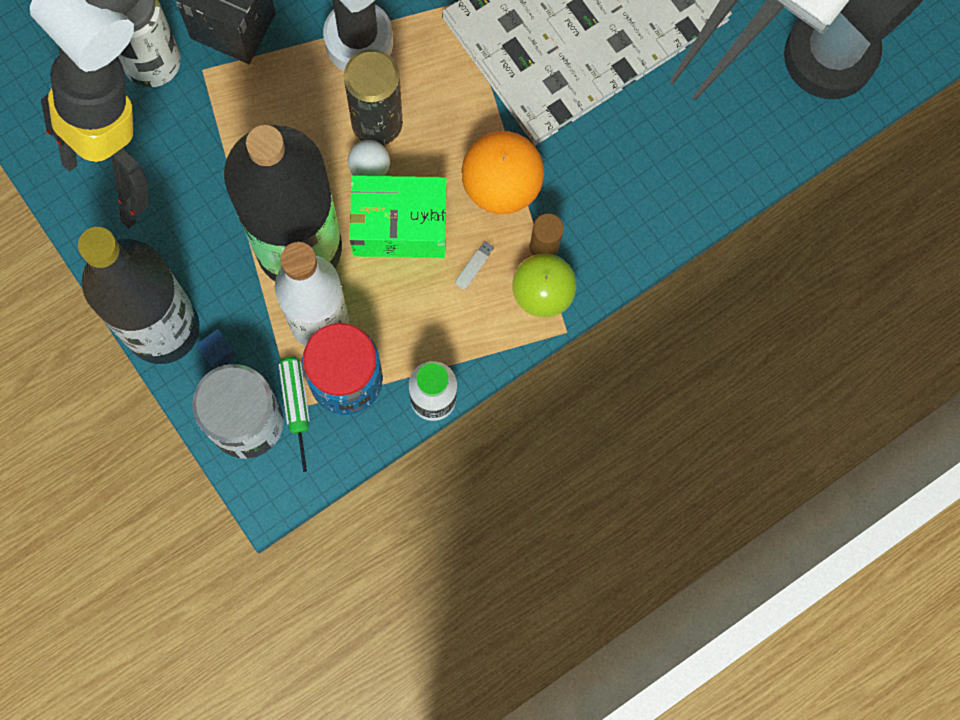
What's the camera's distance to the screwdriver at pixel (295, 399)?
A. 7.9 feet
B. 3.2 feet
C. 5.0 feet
C
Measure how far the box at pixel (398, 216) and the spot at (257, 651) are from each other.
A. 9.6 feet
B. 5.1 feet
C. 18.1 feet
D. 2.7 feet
D
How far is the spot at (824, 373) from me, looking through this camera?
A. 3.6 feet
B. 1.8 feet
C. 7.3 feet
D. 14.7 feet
C
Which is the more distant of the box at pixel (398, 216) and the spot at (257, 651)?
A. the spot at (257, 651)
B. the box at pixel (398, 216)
A
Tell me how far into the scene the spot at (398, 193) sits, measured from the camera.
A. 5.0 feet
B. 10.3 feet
A
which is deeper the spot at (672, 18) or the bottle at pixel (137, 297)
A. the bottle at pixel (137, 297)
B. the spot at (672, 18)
B
